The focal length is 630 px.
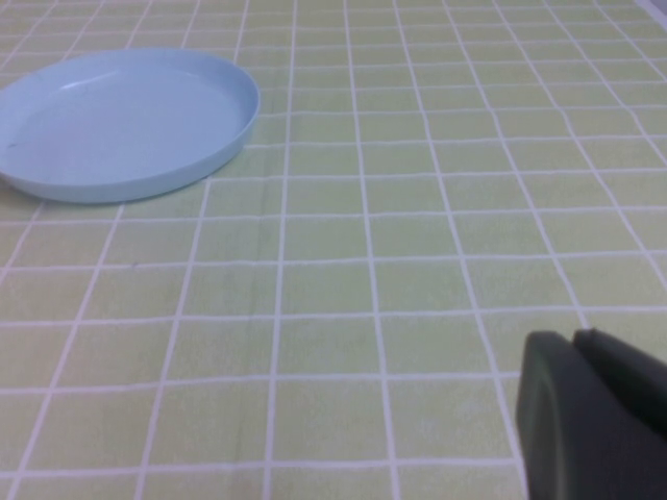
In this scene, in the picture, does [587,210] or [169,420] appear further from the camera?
[587,210]

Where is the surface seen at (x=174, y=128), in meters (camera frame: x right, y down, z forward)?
(-0.110, -0.095, 0.447)

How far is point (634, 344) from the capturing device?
11.50 inches

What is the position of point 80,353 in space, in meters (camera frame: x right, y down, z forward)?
(-0.116, 0.042, 0.295)

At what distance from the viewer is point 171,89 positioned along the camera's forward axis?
49.2 cm

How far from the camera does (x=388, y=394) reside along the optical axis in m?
0.273

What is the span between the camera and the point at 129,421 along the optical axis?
266 mm

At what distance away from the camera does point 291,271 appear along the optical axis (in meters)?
0.335

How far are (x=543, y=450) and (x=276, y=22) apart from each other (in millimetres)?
567

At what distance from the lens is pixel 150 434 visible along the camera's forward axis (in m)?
0.261

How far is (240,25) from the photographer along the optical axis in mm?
597

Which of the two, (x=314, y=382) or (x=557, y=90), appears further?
(x=557, y=90)

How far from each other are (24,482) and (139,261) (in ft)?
0.427

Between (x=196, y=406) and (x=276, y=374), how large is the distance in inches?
1.46

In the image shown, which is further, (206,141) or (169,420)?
(206,141)

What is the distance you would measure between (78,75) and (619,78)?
419 millimetres

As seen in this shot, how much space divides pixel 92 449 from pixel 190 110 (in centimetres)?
28.0

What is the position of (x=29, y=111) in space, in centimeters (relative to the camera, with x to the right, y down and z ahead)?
(-21.9, -11.0, 46.3)

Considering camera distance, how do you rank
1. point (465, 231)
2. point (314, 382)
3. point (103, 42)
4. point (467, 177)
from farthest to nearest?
point (103, 42), point (467, 177), point (465, 231), point (314, 382)

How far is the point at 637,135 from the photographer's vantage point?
430 millimetres

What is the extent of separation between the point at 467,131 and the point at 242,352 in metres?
0.240

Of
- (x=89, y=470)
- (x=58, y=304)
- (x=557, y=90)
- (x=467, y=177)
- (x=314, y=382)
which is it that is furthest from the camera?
(x=557, y=90)

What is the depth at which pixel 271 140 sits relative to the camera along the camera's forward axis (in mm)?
438
